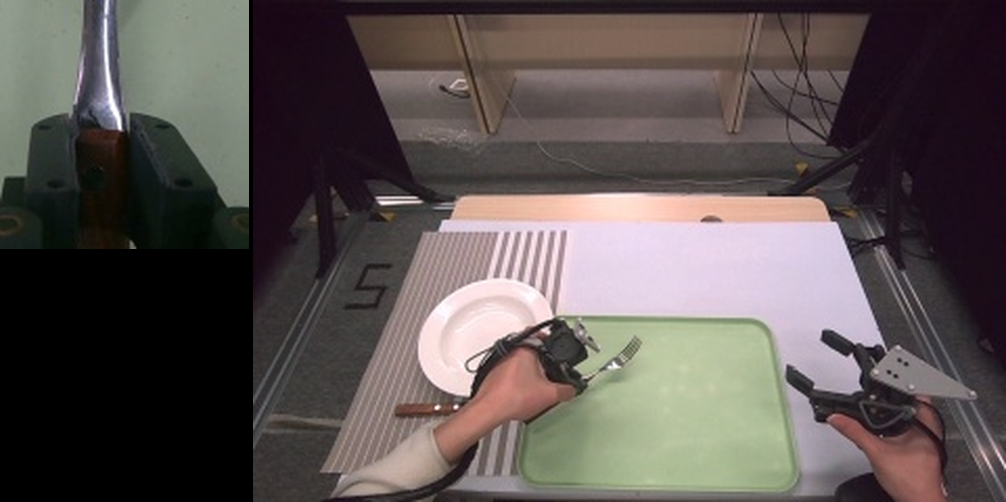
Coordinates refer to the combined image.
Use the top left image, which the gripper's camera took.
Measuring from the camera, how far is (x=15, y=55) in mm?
137

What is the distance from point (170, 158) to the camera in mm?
84

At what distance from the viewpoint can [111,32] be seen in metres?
0.099

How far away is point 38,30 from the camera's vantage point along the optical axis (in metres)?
0.139

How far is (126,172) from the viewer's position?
9.5cm

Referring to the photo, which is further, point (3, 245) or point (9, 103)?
point (9, 103)

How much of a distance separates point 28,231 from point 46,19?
3.45 inches

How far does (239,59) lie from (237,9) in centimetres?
1.6

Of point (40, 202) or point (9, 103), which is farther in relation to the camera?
point (9, 103)

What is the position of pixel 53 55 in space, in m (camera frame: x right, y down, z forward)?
(-0.022, -0.021, 0.139)

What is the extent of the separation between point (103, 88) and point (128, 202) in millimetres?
24

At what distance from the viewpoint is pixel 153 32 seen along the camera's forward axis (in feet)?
0.471

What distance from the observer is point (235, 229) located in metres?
0.071

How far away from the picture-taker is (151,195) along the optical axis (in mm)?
81

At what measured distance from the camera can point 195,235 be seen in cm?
7.6

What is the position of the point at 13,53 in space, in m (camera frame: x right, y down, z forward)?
(-0.035, -0.022, 0.137)

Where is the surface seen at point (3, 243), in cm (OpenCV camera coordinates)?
(-1.8, 1.7, 6.4)
